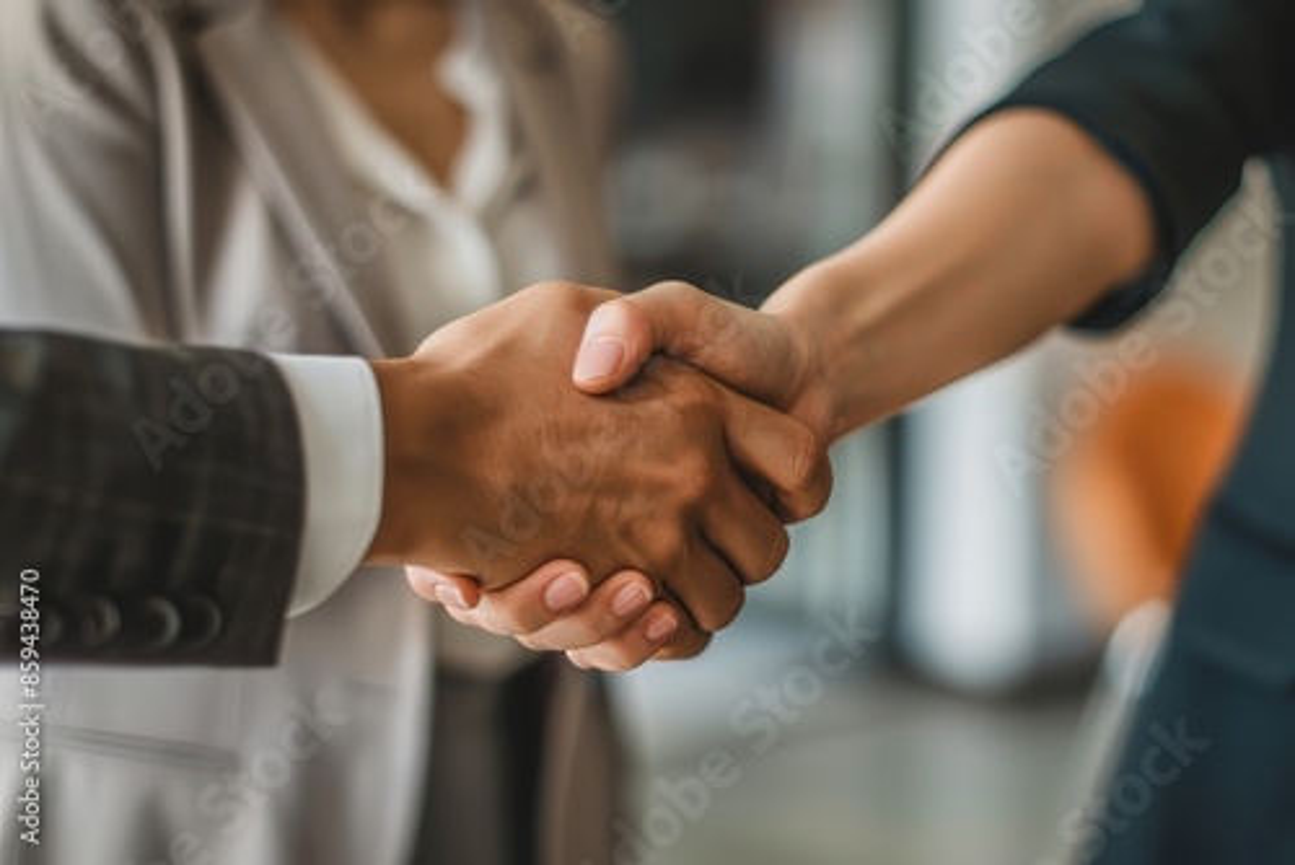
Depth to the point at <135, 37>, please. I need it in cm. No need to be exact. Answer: 105
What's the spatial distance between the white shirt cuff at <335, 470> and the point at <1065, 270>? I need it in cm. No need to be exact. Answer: 39
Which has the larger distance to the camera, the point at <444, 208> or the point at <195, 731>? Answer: point at <444, 208>
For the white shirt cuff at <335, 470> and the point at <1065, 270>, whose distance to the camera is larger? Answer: point at <1065, 270>
